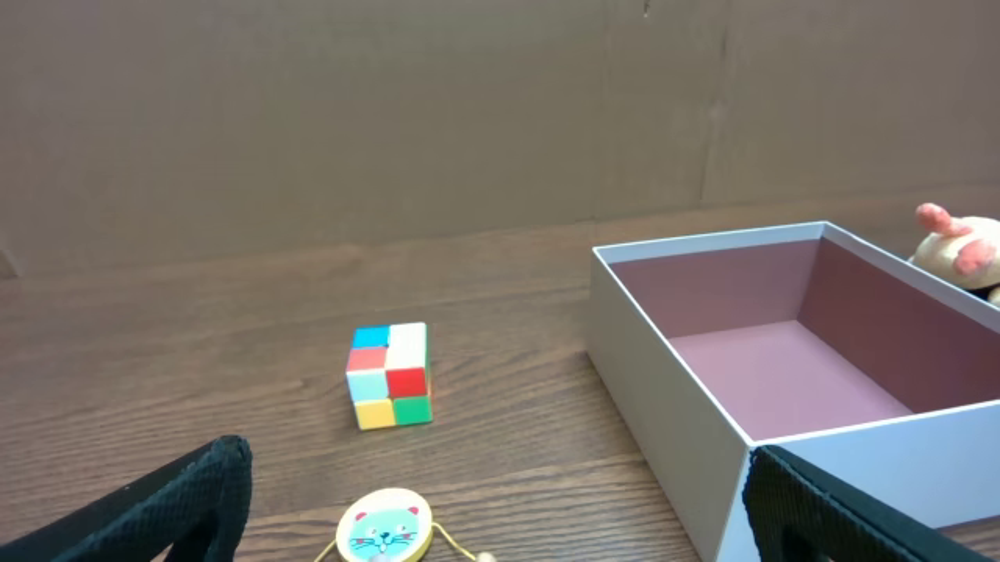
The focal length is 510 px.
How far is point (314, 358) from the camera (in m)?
0.411
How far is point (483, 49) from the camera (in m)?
0.524
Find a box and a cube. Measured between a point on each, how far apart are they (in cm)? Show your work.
Box: at (775, 337), depth ~ 41.1 cm
Cube: at (386, 359), depth ~ 32.2 cm
Gap across the image ~ 29.6 cm
Depth gap = 41.1 - 32.2 = 8.9 cm
Straight-line distance = sqrt(gap across the image**2 + depth gap**2) = sqrt(29.6**2 + 8.9**2) = 30.9 cm
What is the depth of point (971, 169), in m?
0.706
